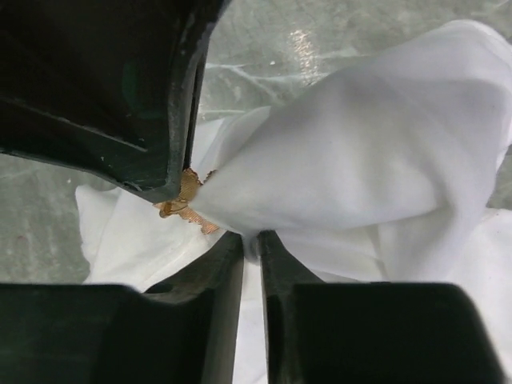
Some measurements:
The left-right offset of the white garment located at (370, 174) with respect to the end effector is 1.8 inches right.
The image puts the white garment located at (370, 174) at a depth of 4.5 inches.
